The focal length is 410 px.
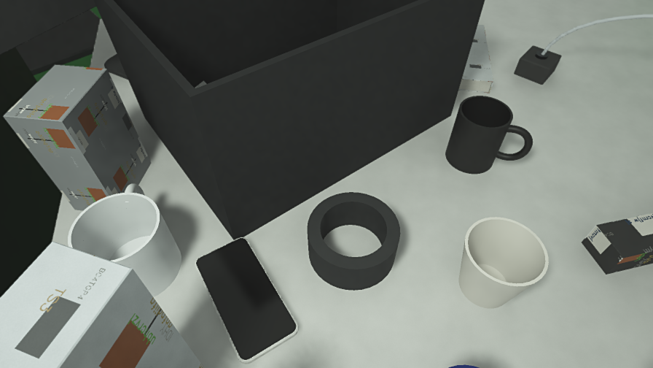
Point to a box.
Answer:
[80, 133]

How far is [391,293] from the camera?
45.9cm

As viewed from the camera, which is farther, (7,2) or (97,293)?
(7,2)

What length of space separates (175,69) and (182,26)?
0.909 feet

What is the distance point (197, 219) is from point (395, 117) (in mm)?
299

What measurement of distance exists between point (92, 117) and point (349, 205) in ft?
1.02

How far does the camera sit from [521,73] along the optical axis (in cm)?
73.0

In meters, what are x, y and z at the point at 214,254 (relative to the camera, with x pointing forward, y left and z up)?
(0.484, 0.133, -0.084)

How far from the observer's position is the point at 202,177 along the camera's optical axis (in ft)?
1.56

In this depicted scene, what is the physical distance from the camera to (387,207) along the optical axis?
18.86 inches

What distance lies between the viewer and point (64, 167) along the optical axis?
47.0cm

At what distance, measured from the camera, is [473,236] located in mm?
438

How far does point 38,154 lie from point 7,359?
0.33m

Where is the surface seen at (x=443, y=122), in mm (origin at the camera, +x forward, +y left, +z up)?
(654, -188, 99)

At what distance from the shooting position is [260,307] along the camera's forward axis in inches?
17.34

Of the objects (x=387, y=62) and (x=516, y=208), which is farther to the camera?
(x=516, y=208)

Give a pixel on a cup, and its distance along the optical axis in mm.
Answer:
(501, 260), 464 mm

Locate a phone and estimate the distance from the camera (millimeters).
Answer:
[245, 300], 445 millimeters

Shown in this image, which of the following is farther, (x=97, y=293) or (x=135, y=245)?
(x=135, y=245)

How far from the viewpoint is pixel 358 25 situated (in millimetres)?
418
